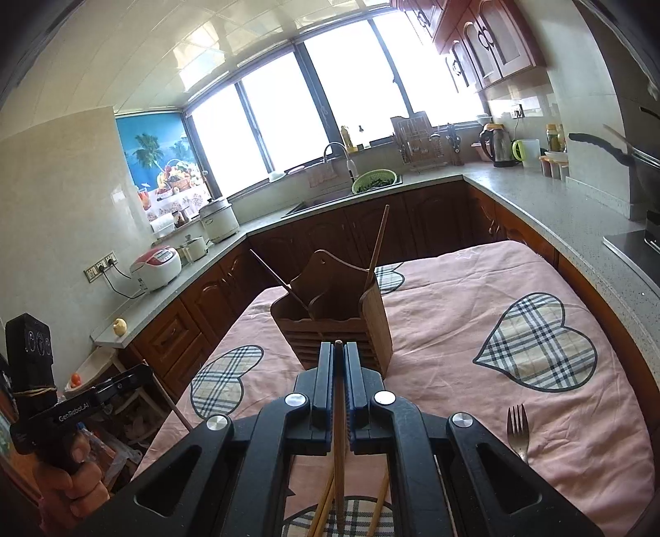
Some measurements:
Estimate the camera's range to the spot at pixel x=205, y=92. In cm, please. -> about 169.9 cm
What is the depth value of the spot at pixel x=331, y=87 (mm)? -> about 1643 mm
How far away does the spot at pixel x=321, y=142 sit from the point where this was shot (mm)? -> about 1915 mm
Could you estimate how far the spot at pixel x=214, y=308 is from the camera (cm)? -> about 130.3 cm
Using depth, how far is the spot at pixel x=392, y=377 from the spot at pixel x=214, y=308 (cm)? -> about 121.9 cm
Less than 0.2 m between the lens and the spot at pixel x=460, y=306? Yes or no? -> no
